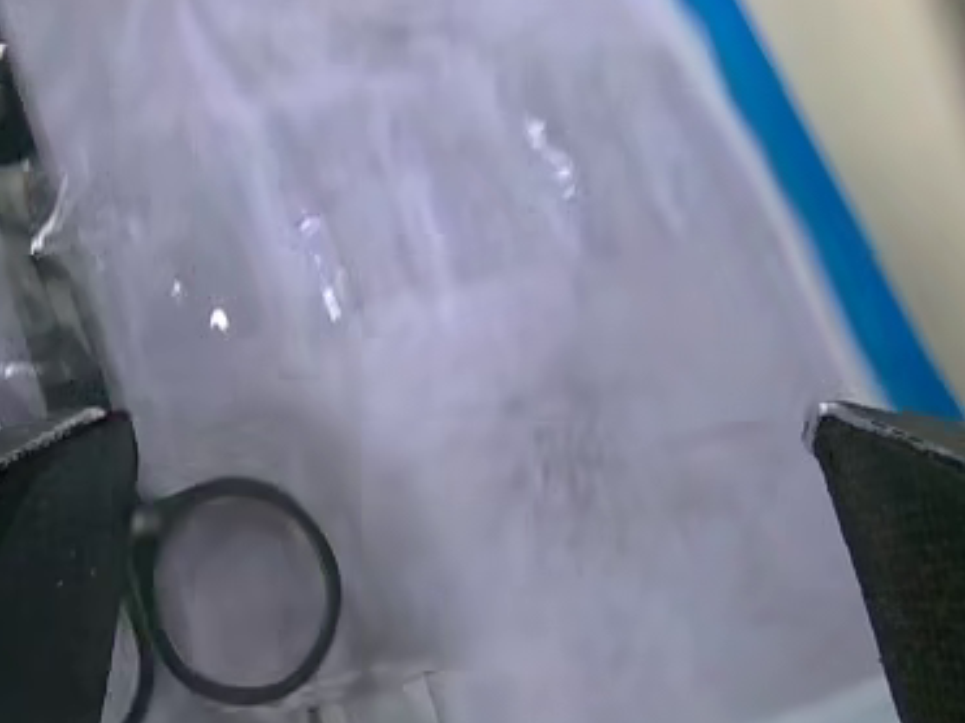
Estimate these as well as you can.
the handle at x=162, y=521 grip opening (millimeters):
24
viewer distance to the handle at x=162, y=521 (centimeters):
12.3
